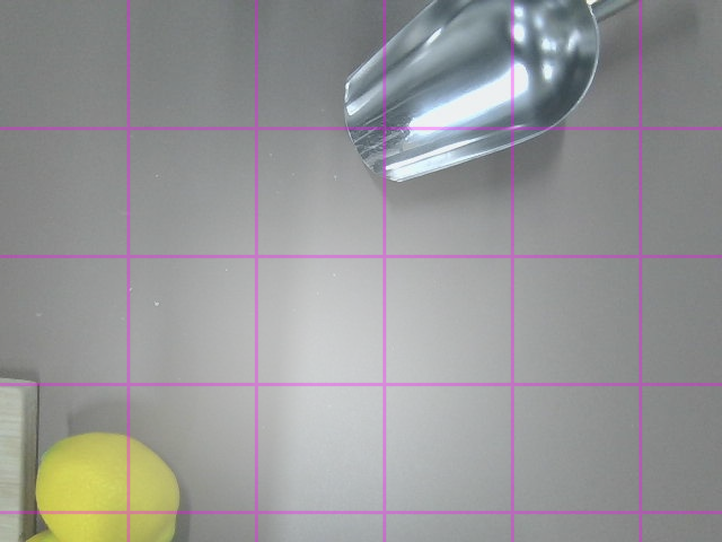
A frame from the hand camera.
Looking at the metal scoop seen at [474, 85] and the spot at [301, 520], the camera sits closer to the metal scoop seen at [474, 85].
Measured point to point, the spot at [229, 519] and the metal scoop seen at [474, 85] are 32cm apart.
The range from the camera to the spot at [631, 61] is 33cm.
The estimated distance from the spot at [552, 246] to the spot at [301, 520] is 25cm.
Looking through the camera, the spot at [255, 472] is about 35cm away.
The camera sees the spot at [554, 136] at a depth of 33cm.
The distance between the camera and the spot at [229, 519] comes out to 35cm.
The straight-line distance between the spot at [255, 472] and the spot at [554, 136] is 29cm.
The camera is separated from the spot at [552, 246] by 34cm.
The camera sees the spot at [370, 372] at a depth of 34cm.
